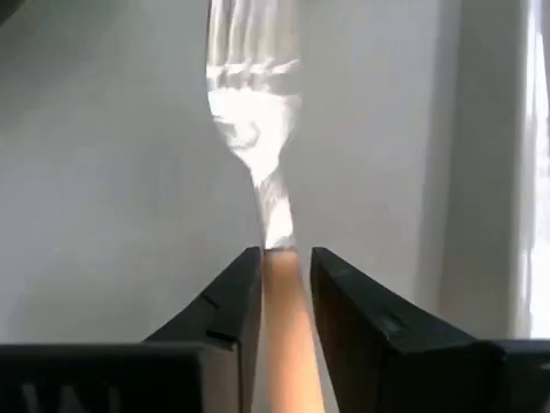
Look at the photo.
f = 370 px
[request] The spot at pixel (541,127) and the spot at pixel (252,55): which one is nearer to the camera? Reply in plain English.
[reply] Looking at the spot at pixel (541,127) and the spot at pixel (252,55), the camera sits closer to the spot at pixel (252,55).
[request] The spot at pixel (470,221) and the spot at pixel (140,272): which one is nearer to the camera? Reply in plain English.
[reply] Looking at the spot at pixel (470,221) and the spot at pixel (140,272), the camera sits closer to the spot at pixel (140,272).
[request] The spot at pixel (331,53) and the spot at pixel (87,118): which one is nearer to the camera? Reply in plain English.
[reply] Looking at the spot at pixel (331,53) and the spot at pixel (87,118), the camera sits closer to the spot at pixel (87,118).
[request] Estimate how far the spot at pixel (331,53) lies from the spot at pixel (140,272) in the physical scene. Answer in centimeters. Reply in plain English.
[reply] The real-world distance between the spot at pixel (140,272) and the spot at pixel (331,53) is approximately 11.6 centimetres.
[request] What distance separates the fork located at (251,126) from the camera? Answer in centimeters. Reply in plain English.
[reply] The distance between the lens and the fork located at (251,126) is 14.0 centimetres.
